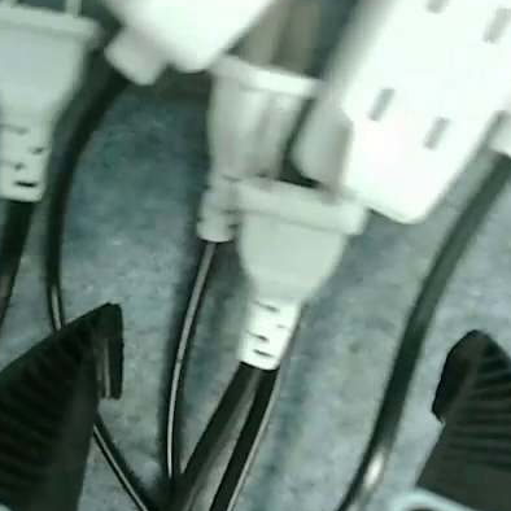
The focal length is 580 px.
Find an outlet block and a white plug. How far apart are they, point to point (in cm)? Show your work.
Outlet block: pixel (422, 73), depth ≈ 10.6 cm
White plug: pixel (275, 243), depth ≈ 11.4 cm
Gap across the image ≈ 4.0 cm
Depth gap = 11.4 − 10.6 = 0.8 cm
Total distance = √(gap across the image² + depth gap²) = √(4.0² + 0.8²) = 4.1 cm
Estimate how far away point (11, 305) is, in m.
0.136
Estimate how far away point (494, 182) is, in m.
0.121
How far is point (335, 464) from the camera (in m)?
0.146
